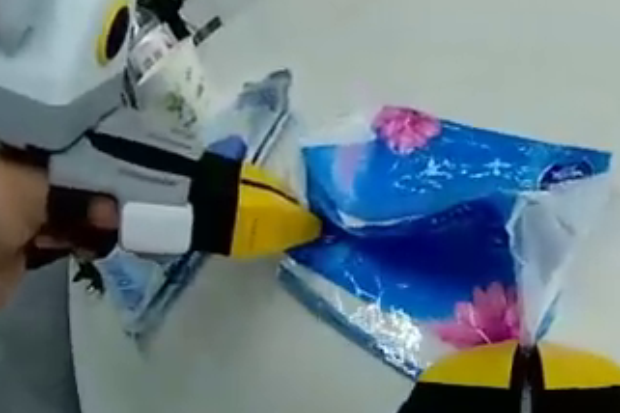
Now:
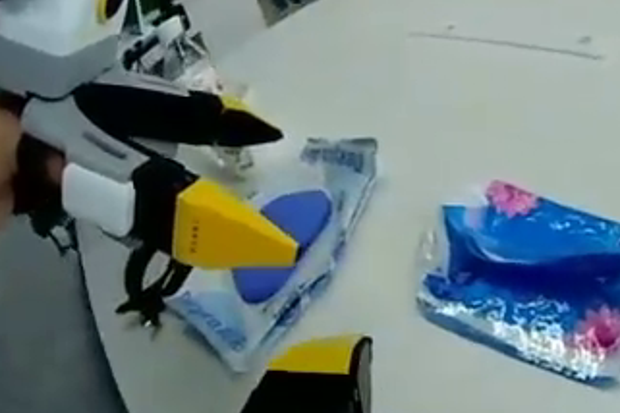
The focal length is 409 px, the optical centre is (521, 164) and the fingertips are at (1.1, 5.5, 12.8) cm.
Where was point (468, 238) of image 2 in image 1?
[323, 193]
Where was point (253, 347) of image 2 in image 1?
[146, 306]
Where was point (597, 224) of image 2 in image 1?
[518, 150]
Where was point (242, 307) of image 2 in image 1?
[153, 267]
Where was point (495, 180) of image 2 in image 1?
[387, 106]
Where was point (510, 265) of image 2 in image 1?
[365, 229]
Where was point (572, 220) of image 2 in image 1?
[478, 150]
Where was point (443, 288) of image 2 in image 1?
[305, 249]
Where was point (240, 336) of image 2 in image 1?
[140, 296]
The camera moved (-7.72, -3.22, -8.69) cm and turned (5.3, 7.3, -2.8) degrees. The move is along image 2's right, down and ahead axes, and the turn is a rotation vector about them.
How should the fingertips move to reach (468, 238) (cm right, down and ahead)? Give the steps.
In image 1: (323, 193)
Lens distortion: noticeable, but triangulation still works here
With the camera's turn undone = (323, 193) rotated by (-5.3, -7.3, 2.8) degrees = (249, 223)
Parallax in x = 249 - 468 = -219 px
Pixels from centre = 249 - 521 = -272 px
Depth = (focal length * move right - pixels from centre * move ahead) / parallax = (409 * (-7.72) - (-272) * (-8.69)) / (-219) = (-3157.48 - 2363.68) / (-219) = -5521.16 / (-219) = 25.2 cm
Right of the camera = (x - centre x) * depth / focal length = (468 - 521) * 25.2 / 409 = -3.3 cm
Down from the camera = (y - centre y) * depth / focal length = (238 - 164) * 25.2 / 409 = 4.6 cm
From the fingertips = (right, down, depth) - fingertips = (-3.3, 4.6, 25.2) - (1.1, 5.5, 12.8) = (-4.4, -0.9, 12.4) cm
Between the fingers? no
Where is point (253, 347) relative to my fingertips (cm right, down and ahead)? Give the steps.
In image 1: (146, 306)
Lens distortion: too large to triangulate
Depth: about 20.8 cm
Right of the camera: about -17.7 cm
Down from the camera: about 12.2 cm
From the fingertips = (right, down, depth) - fingertips = (-17.7, 12.2, 20.8) - (1.1, 5.5, 12.8) = (-18.8, 6.7, 8.0) cm
Between the fingers? no
